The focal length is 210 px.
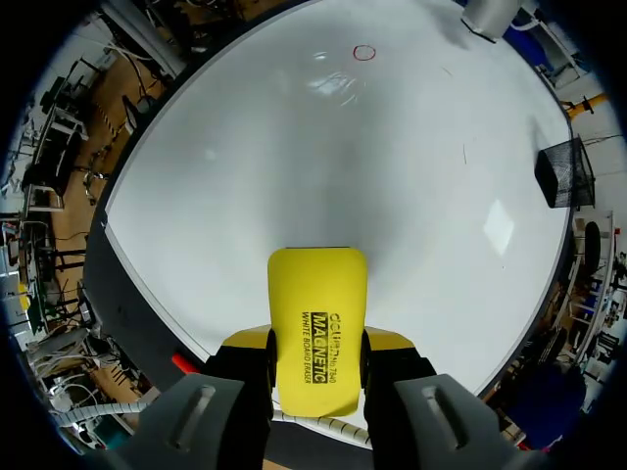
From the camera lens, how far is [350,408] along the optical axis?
9.2cm

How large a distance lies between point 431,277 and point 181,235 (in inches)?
9.38

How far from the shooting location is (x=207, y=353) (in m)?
0.172

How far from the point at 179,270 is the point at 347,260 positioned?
0.168 m

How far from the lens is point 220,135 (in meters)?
0.165

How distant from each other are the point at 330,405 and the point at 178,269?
17.8cm

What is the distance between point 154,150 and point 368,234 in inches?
9.94

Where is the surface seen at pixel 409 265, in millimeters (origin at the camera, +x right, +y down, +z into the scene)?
(79, 23, 166)

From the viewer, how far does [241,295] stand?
0.555ft

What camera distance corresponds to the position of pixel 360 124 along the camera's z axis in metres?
0.162

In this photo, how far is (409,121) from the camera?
0.161m

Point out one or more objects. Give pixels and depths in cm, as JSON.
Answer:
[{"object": "eraser", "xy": [317, 333], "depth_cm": 9.5}]

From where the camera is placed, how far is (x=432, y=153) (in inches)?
6.37

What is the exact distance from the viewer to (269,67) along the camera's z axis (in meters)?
0.161

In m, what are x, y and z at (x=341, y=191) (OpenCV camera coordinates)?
(0.019, -0.039, 0.165)

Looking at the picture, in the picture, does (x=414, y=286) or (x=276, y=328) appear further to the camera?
(x=414, y=286)
